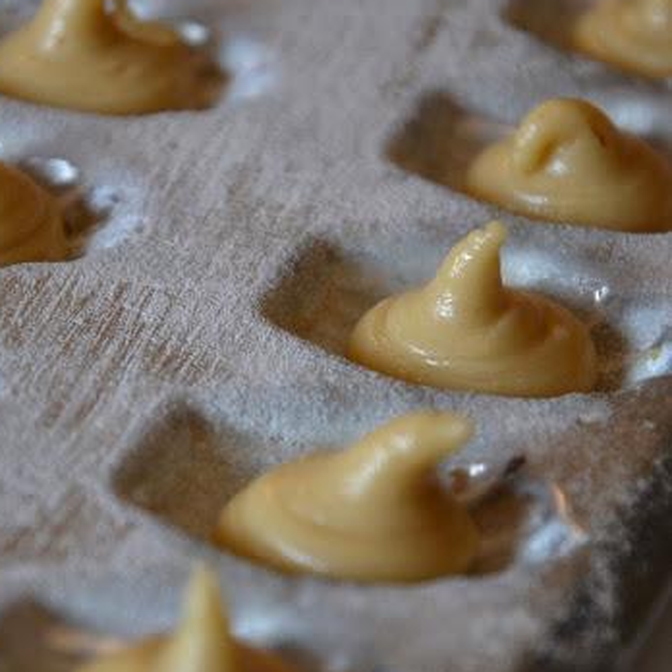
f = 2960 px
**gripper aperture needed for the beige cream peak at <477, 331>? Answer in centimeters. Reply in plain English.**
The physical width of the beige cream peak at <477, 331> comes out to 2 centimeters.

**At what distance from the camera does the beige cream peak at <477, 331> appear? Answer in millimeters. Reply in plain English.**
The estimated depth of the beige cream peak at <477, 331> from the camera is 278 millimeters.

